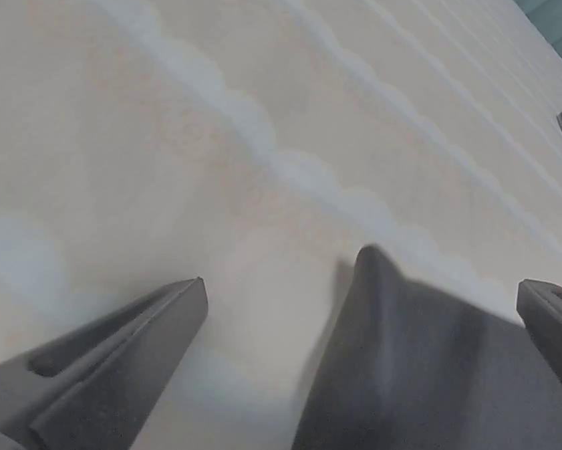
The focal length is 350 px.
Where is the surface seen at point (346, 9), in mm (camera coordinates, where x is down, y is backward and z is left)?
(-124, -173, -35)

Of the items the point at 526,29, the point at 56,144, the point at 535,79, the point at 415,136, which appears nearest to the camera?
the point at 56,144

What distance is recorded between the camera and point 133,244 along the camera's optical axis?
87 mm

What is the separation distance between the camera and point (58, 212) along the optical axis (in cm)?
8.0

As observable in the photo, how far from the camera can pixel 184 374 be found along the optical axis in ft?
0.28

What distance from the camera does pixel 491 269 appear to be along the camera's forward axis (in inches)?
6.22

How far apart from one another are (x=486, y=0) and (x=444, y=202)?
577 millimetres

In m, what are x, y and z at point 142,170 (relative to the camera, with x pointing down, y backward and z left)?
(-0.013, -0.093, 0.038)

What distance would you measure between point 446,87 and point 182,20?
7.09 inches

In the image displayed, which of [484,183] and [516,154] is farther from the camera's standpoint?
[516,154]

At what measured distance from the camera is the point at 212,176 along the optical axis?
0.338 feet

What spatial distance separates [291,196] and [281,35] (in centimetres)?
7.5

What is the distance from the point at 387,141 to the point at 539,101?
0.37 metres

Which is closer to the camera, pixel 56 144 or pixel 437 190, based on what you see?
pixel 56 144

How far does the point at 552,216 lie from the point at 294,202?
0.783ft

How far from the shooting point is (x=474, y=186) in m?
0.18

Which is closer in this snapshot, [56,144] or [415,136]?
[56,144]

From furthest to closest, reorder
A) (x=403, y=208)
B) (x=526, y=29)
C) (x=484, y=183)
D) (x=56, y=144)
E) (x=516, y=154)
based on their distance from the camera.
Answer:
1. (x=526, y=29)
2. (x=516, y=154)
3. (x=484, y=183)
4. (x=403, y=208)
5. (x=56, y=144)

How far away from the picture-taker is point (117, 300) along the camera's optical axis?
8.1 cm

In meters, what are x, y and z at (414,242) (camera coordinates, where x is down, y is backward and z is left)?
(0.009, -0.137, -0.053)

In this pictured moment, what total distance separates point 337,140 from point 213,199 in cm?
5.8

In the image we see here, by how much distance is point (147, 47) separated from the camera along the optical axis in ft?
0.34

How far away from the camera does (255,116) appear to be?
0.12m
